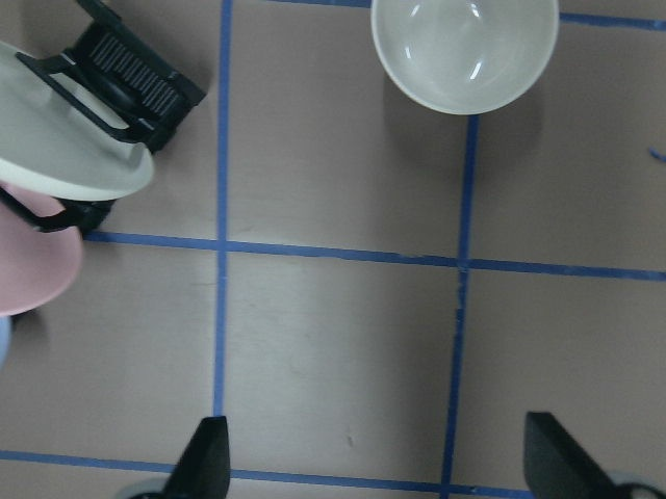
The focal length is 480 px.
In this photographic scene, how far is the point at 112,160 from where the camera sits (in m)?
0.405

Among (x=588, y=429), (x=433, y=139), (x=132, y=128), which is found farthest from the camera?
(x=588, y=429)

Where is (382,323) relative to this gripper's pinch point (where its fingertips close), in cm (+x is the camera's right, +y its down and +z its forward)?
(3.5, 1.6, 32.8)

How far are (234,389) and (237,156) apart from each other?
0.236m

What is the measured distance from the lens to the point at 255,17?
0.453 meters

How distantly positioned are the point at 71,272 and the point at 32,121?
127 mm

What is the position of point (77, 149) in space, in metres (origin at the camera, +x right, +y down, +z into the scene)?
(-0.206, -0.082, 0.385)

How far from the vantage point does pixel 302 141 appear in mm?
467

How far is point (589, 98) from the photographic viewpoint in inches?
18.23

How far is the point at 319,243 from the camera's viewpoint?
0.478 meters

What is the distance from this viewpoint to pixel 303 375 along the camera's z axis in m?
0.494

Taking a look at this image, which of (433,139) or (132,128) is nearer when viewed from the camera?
(132,128)

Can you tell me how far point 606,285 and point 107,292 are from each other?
49.9cm

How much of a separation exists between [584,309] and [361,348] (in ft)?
0.747

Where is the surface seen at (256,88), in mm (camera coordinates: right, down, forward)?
(-76, -155, 461)

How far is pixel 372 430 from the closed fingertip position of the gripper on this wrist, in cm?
36.5

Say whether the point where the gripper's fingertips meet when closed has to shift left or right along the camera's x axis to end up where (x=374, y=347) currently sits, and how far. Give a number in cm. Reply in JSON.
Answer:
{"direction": "right", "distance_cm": 2.6}

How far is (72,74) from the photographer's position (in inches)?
16.78

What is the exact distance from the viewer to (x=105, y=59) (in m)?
0.439

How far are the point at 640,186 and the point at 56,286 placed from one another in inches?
21.44

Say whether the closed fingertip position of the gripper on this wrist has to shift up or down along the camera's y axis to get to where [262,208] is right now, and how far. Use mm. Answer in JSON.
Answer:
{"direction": "up", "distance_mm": 100}

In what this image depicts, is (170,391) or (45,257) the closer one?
(45,257)

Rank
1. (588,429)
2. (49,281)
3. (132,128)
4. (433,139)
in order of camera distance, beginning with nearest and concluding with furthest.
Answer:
(49,281) → (132,128) → (433,139) → (588,429)

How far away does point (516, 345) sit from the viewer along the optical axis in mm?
490

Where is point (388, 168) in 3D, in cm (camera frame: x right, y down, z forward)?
(5.1, -8.0, 47.0)

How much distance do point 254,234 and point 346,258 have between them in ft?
0.307

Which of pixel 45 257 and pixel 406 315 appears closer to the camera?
pixel 45 257
